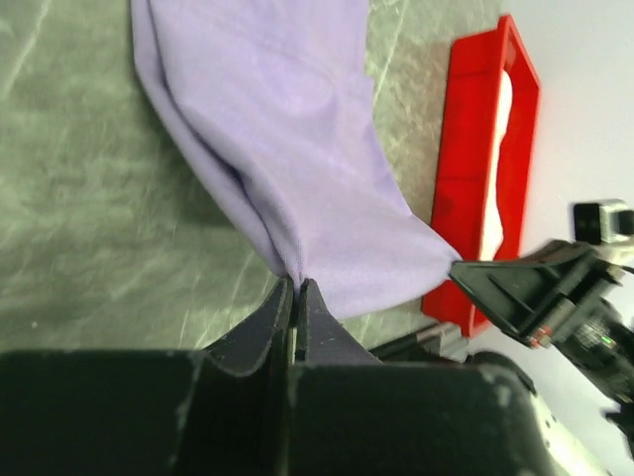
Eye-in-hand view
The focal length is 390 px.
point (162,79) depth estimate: 21.3 cm.
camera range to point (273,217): 18.9 cm.
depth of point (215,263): 27.2 cm.
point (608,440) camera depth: 65.4 cm.
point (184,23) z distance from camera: 22.1 cm.
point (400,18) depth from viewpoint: 43.4 cm.
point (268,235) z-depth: 18.8 cm.
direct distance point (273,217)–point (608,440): 78.1 cm.
